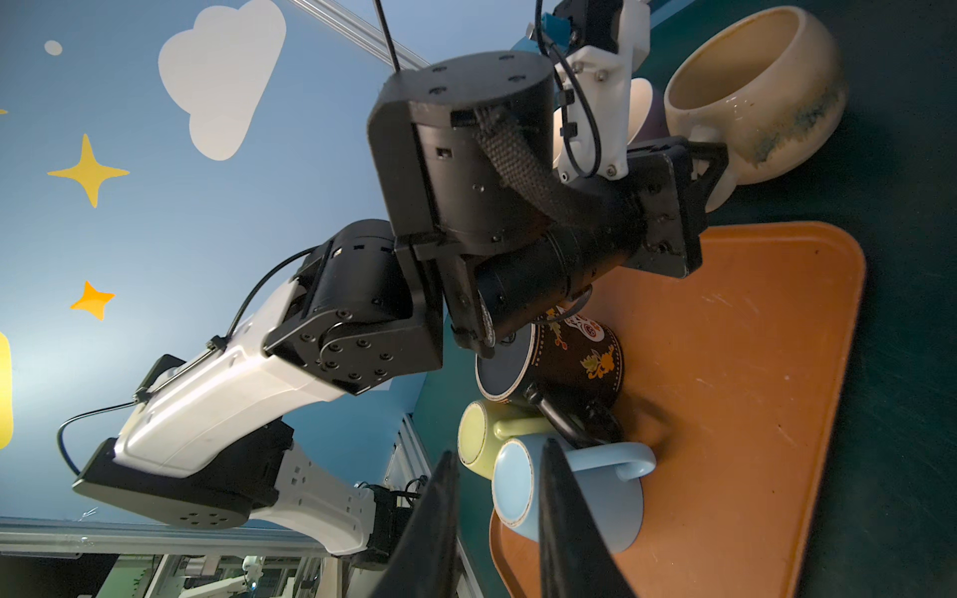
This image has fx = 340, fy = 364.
Should the hand be moved left or right to match up with the black mug located at (553,370)?
Answer: Right
In the photo, does the green mug located at (493,422) appear to the left of the hand? Answer yes or no.
Answer: No
The green mug located at (493,422): how far in front of the fingers, along the direction the hand points?
Answer: 17.2 centimetres
